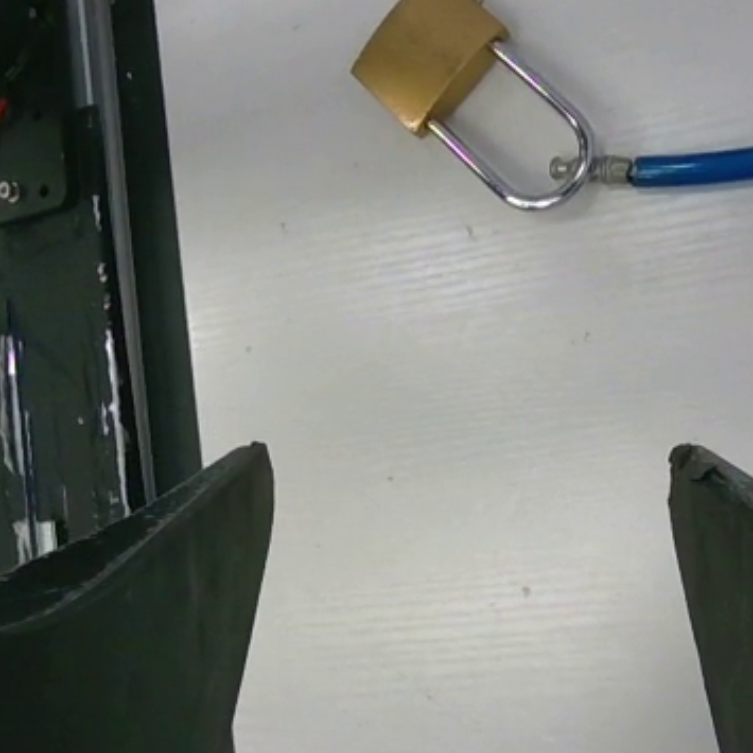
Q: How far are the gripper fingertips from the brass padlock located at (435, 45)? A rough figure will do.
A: 24 centimetres.
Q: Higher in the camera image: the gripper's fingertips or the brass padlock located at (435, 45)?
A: The brass padlock located at (435, 45).
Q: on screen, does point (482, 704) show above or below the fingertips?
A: Below.
